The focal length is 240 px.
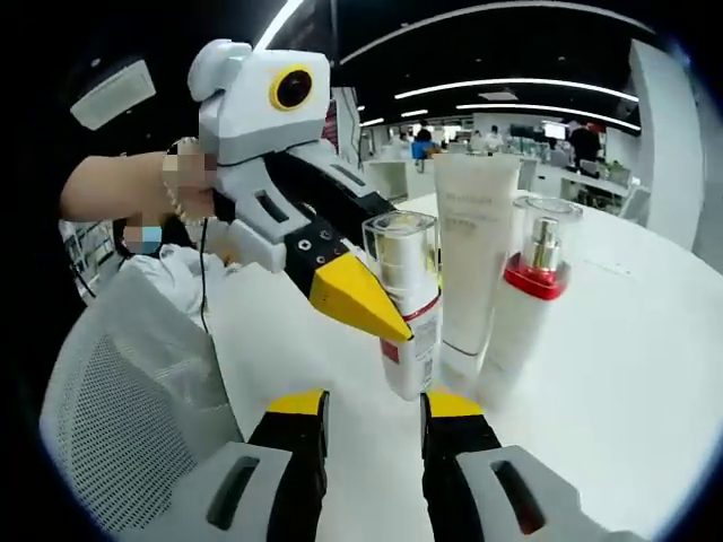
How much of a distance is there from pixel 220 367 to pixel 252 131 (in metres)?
0.28

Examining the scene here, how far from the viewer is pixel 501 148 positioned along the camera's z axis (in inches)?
163.51

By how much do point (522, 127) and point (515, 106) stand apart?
0.56 metres

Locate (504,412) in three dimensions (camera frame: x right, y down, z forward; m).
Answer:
(0.111, 0.114, 0.162)

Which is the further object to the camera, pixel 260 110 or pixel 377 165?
pixel 377 165

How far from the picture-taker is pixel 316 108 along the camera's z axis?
11.2 cm

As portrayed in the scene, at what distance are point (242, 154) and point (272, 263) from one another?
0.06 metres

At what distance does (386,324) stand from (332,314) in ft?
0.08

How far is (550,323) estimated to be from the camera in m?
0.23

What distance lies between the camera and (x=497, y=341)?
14.4 centimetres

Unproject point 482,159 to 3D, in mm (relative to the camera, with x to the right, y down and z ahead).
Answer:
(63, -72, 117)

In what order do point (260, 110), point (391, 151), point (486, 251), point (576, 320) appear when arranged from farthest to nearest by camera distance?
point (391, 151), point (576, 320), point (486, 251), point (260, 110)

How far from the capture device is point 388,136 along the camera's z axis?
15.966 feet

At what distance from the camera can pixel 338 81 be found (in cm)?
344.9

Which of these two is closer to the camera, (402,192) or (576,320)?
(576,320)

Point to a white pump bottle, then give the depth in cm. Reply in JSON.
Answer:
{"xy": [529, 294], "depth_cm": 11.1}

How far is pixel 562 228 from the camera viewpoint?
0.09 meters

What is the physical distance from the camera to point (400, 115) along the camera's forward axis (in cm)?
461.4
